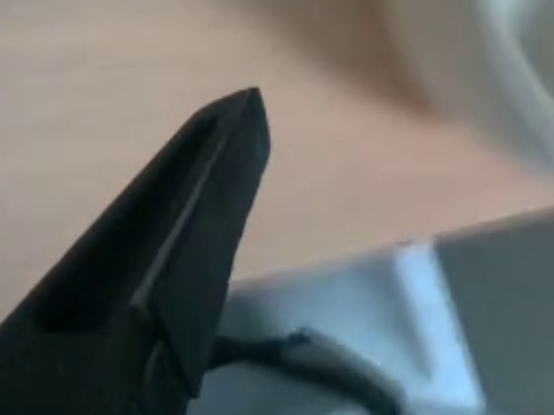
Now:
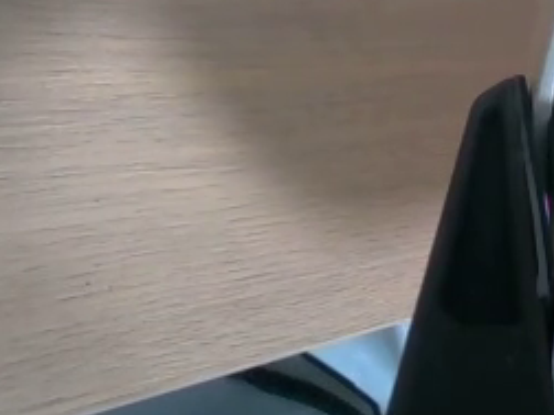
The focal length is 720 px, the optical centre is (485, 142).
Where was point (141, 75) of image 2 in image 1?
[216, 35]
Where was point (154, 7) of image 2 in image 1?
out of view
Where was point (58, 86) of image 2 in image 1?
[157, 43]
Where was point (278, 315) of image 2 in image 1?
[328, 225]
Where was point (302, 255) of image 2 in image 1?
[345, 178]
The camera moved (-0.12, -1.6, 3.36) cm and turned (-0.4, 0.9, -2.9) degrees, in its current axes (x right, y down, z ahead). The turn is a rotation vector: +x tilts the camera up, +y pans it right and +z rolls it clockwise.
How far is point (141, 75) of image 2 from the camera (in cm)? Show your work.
In image 1: (216, 35)
Lens distortion: small
With the camera's turn undone = (216, 35) rotated by (0.4, -0.9, 2.9) degrees = (209, 15)
Disparity in x = 209 - 141 = 68 px
Pixels from centre = 209 - 485 = -276 px
Depth = (focal length × move right - pixels from centre × move ahead) / disparity = (720 × (-0.12) - (-276) × 3.36) / 68 = (-86.4 - (-927.36)) / 68 = 840.96 / 68 = 12.4 cm
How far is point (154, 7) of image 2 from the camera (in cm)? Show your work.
In image 1: out of view, so can't triangulate
Estimated depth ≈ 12.5 cm
